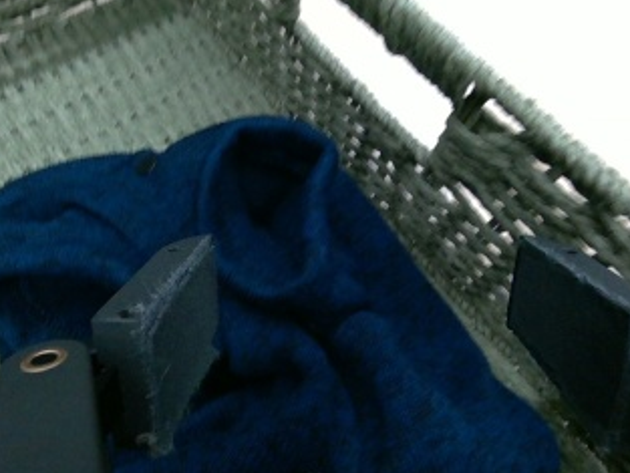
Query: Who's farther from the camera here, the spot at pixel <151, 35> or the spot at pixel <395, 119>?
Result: The spot at pixel <151, 35>, by depth.
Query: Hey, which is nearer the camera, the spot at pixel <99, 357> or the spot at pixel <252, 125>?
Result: The spot at pixel <99, 357> is nearer.
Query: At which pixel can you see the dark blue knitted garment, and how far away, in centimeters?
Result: <282, 296>, 16.9 cm
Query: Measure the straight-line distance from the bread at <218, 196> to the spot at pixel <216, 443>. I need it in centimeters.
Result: I can't see the bread here.
